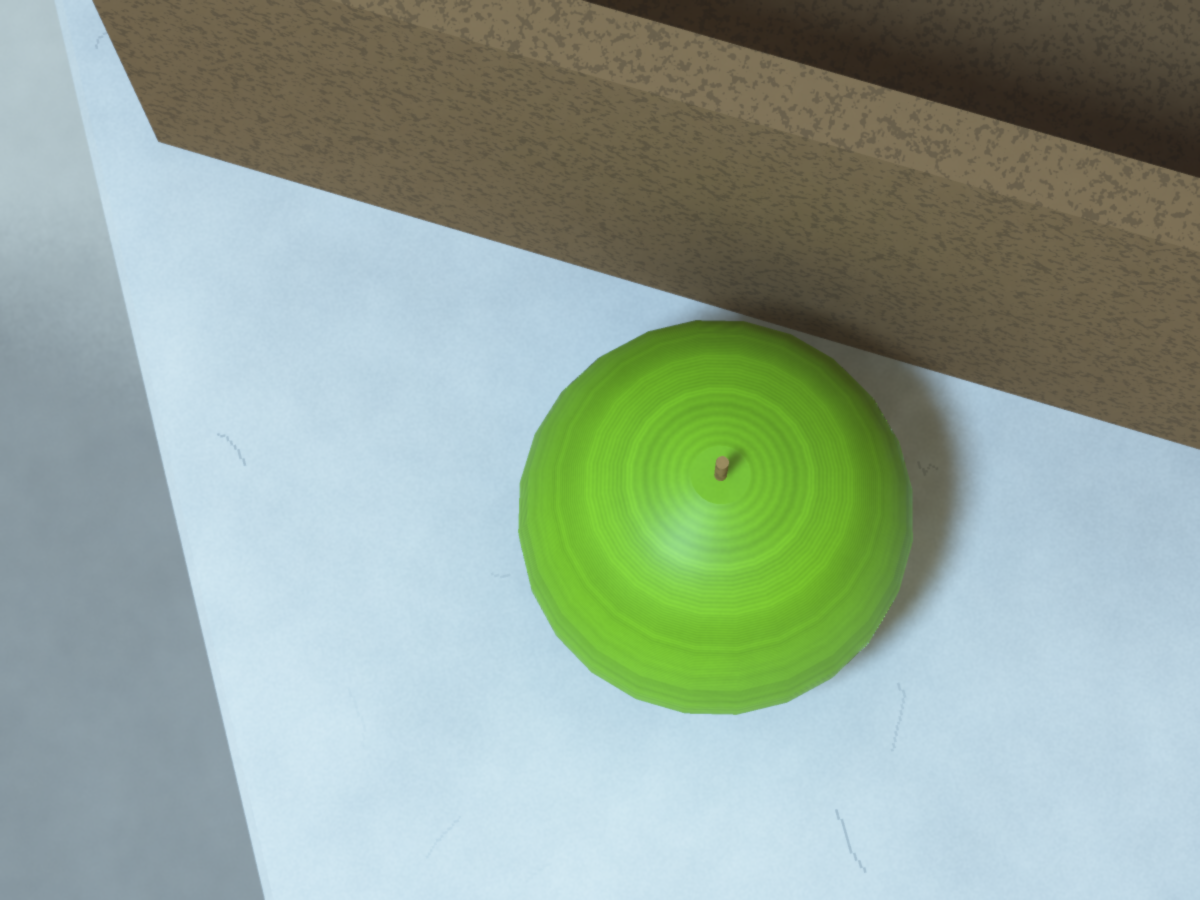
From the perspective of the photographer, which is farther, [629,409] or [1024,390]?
[1024,390]

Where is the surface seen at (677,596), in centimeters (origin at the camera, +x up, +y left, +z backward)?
(-2.8, -1.5, -54.8)

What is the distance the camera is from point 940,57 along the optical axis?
25.38 inches

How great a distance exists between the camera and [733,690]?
562mm

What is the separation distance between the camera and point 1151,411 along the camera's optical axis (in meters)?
0.609

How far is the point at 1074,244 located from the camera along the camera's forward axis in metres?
0.527

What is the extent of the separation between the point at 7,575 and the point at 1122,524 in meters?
0.916

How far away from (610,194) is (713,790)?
0.428 ft

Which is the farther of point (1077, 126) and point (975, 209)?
point (1077, 126)

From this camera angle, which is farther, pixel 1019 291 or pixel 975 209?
pixel 1019 291

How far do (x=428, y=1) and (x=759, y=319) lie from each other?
5.49 inches

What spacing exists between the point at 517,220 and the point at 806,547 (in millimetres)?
114

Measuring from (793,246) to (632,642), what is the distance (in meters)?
0.089

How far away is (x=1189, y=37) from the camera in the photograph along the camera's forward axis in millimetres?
645

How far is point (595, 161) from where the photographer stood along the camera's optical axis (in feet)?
1.853

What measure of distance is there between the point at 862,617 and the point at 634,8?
166 mm

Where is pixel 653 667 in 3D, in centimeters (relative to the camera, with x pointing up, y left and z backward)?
(-4.3, -1.1, -55.9)

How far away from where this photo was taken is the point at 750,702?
0.569 meters

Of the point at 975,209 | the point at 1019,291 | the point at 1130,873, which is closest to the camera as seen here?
the point at 975,209

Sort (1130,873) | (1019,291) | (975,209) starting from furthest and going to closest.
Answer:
(1130,873) → (1019,291) → (975,209)

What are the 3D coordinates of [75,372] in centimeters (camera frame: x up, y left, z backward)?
(4.0, 27.1, -146.1)

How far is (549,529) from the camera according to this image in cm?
56.2

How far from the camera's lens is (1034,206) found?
0.514 m
